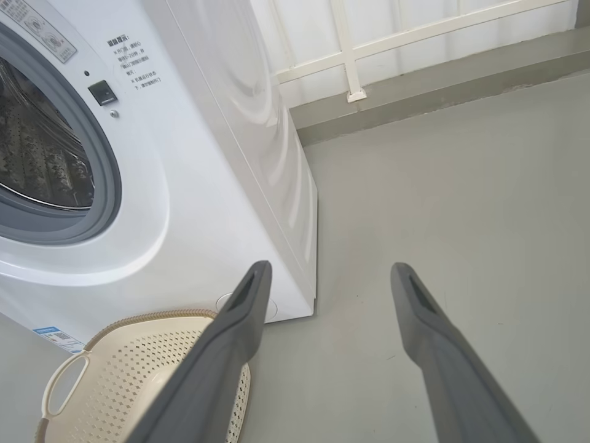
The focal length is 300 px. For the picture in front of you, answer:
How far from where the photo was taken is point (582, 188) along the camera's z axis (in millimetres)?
526

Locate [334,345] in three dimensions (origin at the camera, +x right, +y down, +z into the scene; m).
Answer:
(0.065, 0.206, 0.497)

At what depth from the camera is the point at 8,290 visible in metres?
0.54

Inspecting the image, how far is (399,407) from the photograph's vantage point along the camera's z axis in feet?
1.28

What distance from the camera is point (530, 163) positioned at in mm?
628

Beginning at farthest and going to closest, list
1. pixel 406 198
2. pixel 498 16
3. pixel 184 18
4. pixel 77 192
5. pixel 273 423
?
1. pixel 498 16
2. pixel 406 198
3. pixel 77 192
4. pixel 273 423
5. pixel 184 18

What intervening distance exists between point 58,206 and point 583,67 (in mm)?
1350

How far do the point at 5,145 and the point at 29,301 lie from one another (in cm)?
28.8

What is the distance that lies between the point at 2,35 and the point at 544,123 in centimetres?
101.8

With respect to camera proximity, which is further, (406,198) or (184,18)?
(406,198)

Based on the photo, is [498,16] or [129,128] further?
[498,16]

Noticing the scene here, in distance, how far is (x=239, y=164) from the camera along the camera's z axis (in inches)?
14.85

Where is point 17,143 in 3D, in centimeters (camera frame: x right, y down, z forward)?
(-52.4, -14.7, 59.3)

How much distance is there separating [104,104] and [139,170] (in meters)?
0.08

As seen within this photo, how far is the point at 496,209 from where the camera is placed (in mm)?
572

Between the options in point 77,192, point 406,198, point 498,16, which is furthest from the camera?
point 498,16

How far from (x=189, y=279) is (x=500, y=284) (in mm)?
499

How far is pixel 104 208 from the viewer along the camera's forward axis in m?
0.43

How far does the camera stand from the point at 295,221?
54.6 cm

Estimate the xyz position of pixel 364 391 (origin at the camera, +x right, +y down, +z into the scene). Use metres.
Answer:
(0.100, 0.245, 0.425)

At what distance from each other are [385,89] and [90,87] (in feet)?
3.06

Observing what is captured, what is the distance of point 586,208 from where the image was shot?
492mm

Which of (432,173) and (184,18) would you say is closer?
(184,18)
